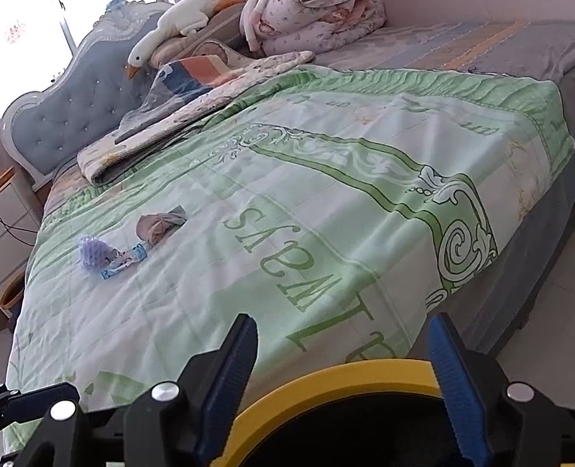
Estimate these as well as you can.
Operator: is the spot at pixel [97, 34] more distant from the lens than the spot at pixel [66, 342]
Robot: Yes.
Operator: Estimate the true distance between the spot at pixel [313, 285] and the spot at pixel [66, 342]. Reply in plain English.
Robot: ~343 mm
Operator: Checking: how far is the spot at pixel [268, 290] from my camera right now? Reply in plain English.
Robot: The depth is 379 mm.
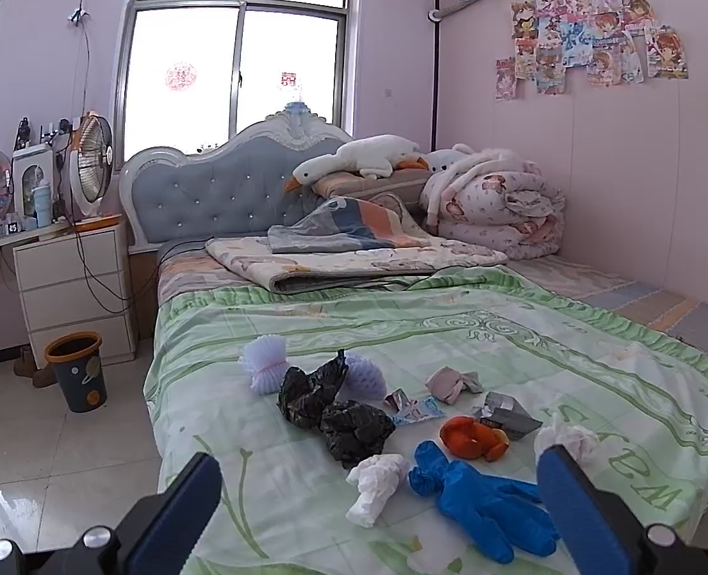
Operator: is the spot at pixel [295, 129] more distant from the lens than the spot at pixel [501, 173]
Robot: Yes.
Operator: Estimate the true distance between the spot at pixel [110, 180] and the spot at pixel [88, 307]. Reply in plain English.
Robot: ~714 mm
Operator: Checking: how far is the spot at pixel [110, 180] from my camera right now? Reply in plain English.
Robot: The depth is 1809 mm.
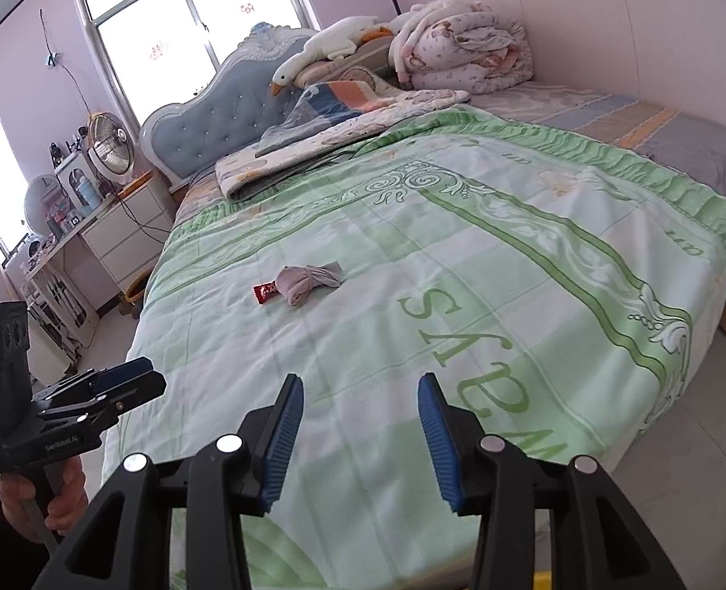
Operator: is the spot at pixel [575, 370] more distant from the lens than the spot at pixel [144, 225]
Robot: No.
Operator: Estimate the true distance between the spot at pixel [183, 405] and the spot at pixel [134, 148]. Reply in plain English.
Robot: ~2133 mm
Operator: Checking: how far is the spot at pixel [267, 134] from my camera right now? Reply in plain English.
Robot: The depth is 1450 mm.
